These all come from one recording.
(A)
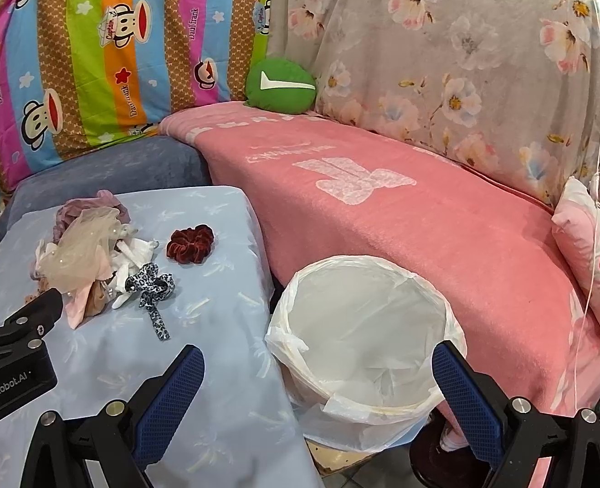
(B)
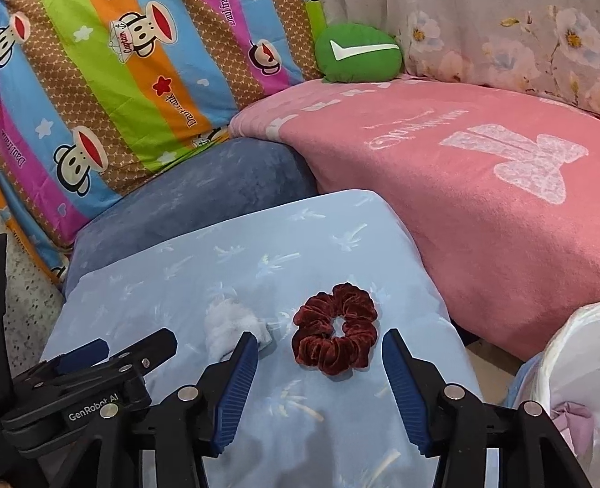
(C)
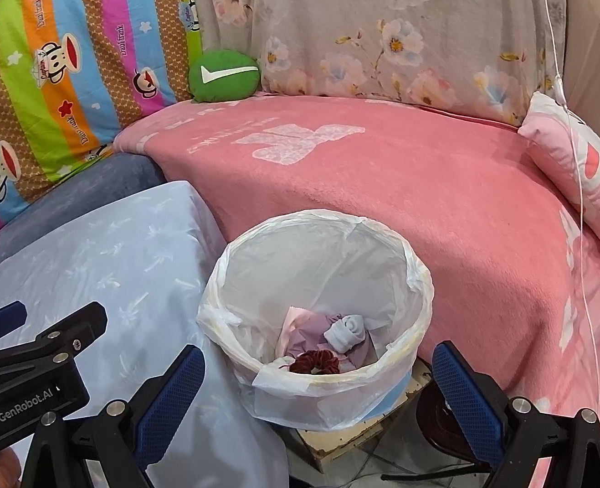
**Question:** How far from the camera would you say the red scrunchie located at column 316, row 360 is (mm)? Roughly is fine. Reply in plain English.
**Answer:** Estimated at 382 millimeters.

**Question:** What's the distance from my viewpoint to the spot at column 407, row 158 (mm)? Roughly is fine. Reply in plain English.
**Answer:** It's roughly 481 millimeters from the lens.

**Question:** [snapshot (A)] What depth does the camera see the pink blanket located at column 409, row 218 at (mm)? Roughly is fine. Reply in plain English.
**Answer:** 507 millimeters.

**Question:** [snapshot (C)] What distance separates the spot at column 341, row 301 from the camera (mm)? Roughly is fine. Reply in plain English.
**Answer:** 457 millimeters, roughly.

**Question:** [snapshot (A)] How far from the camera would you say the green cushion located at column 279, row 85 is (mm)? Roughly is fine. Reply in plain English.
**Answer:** Around 1217 millimeters.

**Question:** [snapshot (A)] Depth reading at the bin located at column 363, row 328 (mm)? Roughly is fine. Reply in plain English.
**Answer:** It's roughly 480 millimeters from the lens.

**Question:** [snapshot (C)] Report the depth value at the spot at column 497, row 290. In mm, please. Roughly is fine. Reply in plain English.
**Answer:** About 271 millimeters.

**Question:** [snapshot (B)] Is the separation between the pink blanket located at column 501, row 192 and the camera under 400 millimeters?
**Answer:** yes

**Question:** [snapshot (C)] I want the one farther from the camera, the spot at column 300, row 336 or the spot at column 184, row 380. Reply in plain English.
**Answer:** The spot at column 300, row 336 is deeper.

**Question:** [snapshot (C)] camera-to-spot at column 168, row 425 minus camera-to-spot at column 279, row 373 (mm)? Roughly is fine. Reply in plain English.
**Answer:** Approximately -138 millimeters.

